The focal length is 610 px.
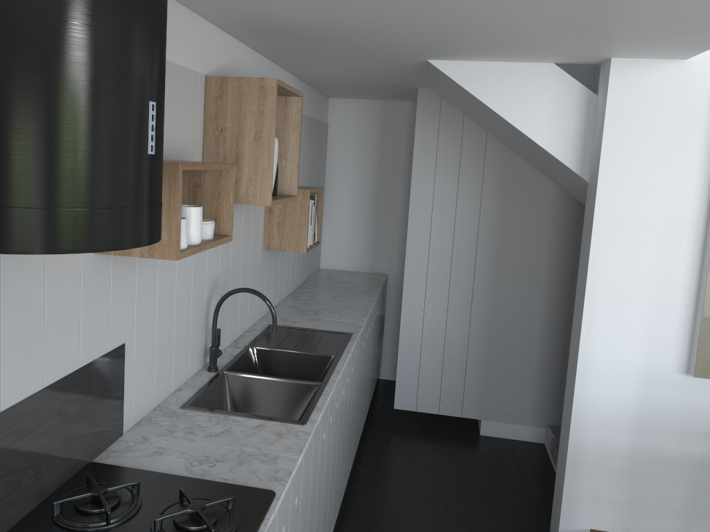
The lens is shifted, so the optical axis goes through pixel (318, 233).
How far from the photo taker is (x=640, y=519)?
2.82 metres

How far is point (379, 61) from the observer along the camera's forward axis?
308 centimetres

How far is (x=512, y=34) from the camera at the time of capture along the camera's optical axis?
90.9 inches

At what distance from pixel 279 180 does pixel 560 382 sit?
2.46m

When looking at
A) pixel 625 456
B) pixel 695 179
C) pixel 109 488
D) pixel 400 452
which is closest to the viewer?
pixel 109 488

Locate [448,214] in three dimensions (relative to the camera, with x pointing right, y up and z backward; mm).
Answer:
(849, 124, -4027)

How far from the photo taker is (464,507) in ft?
10.7

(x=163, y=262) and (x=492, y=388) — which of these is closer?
(x=163, y=262)

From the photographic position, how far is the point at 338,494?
2.87 meters

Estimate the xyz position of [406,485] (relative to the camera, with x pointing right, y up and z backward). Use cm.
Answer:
(49, -142, -344)

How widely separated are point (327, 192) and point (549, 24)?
3046mm

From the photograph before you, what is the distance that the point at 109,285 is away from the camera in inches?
69.8

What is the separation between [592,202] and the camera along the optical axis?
2766 millimetres

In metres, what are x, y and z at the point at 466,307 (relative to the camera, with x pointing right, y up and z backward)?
(0.98, -0.50, -4.07)

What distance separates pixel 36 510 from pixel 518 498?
2.70 meters

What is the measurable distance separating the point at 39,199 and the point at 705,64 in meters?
2.71

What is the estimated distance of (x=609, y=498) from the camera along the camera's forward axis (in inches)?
112

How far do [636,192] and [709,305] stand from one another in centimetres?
57

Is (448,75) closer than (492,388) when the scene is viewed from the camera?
Yes

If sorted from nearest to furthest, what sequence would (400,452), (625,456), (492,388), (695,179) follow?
(695,179) → (625,456) → (400,452) → (492,388)

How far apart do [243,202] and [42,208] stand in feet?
4.78

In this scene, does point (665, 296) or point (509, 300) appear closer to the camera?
point (665, 296)

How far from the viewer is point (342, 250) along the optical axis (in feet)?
16.6
